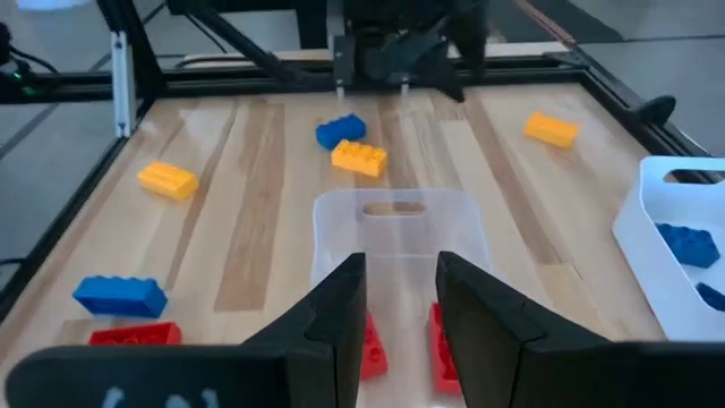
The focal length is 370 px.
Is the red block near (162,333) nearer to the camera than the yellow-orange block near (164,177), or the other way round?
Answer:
the red block
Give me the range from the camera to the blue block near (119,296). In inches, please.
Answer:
approximately 12.1 in
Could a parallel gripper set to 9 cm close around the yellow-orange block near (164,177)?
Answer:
yep
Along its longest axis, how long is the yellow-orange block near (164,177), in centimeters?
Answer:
approximately 6.7 cm
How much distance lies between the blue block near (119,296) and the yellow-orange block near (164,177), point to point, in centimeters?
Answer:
approximately 17.1 cm
